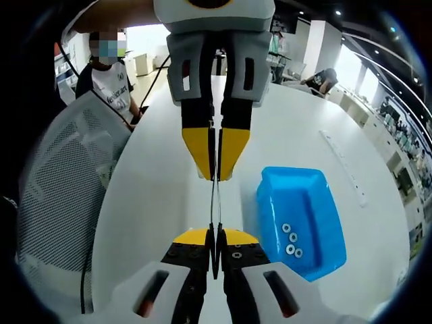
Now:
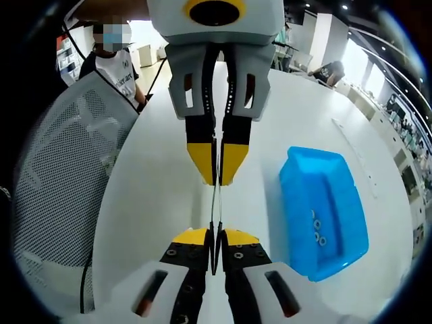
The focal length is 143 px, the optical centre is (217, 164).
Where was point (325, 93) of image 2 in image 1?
[315, 104]
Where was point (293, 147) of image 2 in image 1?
[268, 167]
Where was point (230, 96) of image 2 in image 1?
moved
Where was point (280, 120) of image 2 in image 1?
[264, 137]
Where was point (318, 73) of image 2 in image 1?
[311, 81]
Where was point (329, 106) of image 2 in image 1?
[319, 118]
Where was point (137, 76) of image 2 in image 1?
[132, 88]
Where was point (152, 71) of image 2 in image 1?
[148, 81]
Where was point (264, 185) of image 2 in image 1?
[242, 202]
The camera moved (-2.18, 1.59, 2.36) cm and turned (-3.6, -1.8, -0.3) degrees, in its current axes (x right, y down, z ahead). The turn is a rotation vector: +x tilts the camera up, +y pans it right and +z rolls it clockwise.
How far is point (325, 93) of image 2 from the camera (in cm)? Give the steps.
Same point in image 1: (315, 104)
Lens distortion: too large to triangulate
Depth by eye ≈ 52.6 cm
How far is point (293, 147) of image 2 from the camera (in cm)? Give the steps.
Same point in image 1: (268, 167)
Lens distortion: too large to triangulate
Depth by eye ≈ 17.0 cm
